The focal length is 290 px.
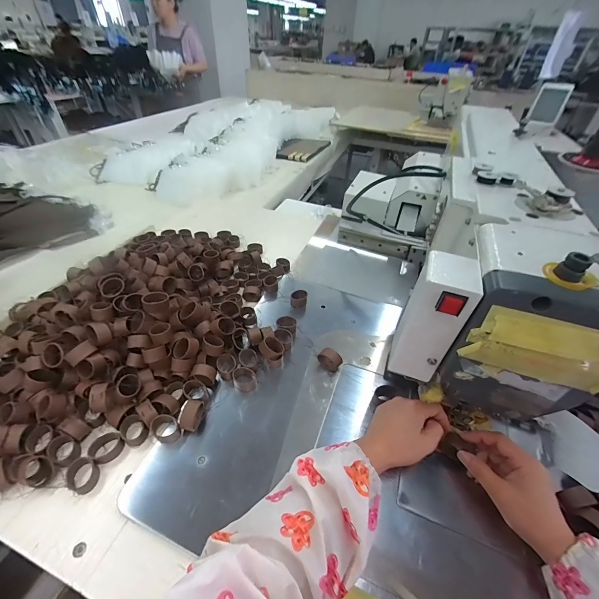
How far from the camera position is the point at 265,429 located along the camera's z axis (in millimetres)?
387

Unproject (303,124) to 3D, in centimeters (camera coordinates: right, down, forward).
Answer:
(2.2, -104.2, 174.0)

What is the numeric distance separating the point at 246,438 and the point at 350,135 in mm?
1934

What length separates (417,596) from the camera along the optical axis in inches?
10.92

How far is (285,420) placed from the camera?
397 mm

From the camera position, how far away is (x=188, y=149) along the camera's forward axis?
1.286 m

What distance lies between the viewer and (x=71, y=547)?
0.985ft

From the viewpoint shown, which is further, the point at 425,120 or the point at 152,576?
the point at 425,120

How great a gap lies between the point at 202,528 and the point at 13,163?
145.0 centimetres

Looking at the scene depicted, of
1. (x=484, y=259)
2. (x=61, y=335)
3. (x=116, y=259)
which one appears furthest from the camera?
(x=116, y=259)

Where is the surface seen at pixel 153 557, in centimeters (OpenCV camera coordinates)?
(-14.6, 25.9, 29.3)

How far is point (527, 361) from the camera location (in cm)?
24.1

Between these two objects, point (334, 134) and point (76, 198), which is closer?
point (76, 198)

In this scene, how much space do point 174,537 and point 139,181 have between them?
1223 millimetres

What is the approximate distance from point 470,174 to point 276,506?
460 millimetres

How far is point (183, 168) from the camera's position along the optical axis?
105.7 cm

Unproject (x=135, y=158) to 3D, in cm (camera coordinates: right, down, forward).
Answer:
(-68.2, -58.7, 121.3)

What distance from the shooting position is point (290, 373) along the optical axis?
45.2 cm

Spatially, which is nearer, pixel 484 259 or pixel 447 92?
pixel 484 259

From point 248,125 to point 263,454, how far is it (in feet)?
4.859

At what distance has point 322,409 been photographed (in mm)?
409

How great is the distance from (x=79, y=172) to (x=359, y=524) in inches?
56.66

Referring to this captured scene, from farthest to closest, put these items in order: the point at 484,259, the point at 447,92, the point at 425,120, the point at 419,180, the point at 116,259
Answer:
the point at 425,120 → the point at 447,92 → the point at 419,180 → the point at 116,259 → the point at 484,259
